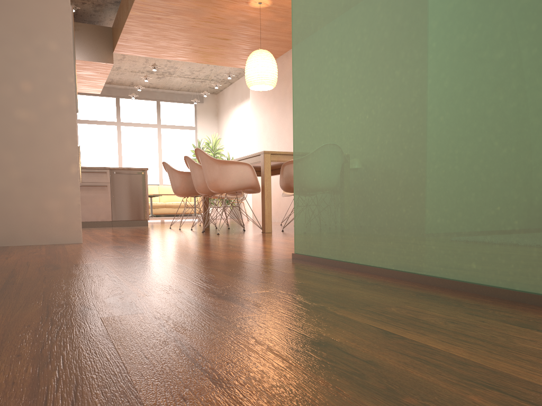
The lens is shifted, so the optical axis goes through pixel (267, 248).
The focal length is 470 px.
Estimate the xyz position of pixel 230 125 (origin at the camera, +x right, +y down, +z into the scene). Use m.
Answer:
(-0.96, -3.18, 12.07)

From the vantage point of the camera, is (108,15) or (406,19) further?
(108,15)

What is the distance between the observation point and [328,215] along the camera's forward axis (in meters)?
1.98

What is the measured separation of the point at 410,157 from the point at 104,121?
37.7 feet

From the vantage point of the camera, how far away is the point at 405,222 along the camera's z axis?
1.55 metres

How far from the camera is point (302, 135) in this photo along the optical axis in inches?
84.2

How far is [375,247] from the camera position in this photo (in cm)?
170

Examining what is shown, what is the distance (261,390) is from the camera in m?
0.63

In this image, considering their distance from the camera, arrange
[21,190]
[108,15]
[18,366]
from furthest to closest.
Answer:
[108,15] > [21,190] > [18,366]

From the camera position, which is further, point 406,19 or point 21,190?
point 21,190

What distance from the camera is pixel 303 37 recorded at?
82.1 inches

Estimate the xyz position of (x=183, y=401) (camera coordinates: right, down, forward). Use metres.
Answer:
(-0.11, 0.20, 0.60)

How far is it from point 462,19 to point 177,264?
4.76 feet

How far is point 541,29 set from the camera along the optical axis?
3.61 feet

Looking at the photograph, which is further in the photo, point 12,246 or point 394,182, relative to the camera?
point 12,246

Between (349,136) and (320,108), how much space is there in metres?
0.26

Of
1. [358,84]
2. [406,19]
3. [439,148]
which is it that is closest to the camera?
[439,148]

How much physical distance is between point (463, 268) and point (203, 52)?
7.23 meters

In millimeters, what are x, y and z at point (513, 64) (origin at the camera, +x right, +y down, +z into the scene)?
(616, -460, 1168)

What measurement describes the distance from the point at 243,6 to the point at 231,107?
613 cm

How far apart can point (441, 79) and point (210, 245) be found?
6.80 feet

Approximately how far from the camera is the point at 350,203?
6.00 ft

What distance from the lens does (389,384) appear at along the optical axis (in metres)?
0.65
